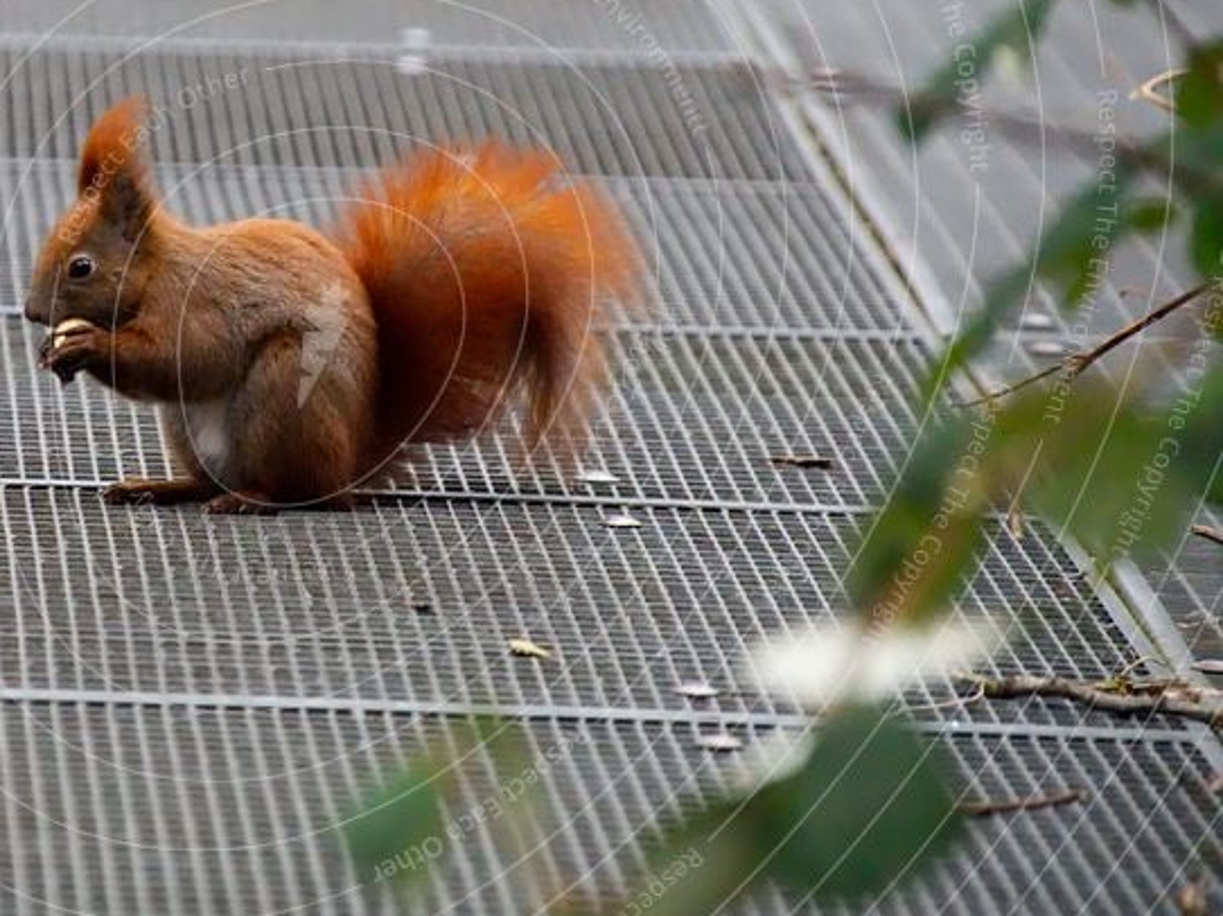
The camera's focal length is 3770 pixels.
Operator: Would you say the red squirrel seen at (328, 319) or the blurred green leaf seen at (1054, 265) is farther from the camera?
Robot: The red squirrel
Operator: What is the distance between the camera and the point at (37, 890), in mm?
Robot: 1194 mm
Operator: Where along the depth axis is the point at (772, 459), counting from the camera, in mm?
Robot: 1588 mm
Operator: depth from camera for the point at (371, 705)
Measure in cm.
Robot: 133 cm
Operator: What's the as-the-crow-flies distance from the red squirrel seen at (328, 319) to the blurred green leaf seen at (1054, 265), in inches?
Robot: 28 in
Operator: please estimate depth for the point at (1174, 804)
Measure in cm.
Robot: 128 cm
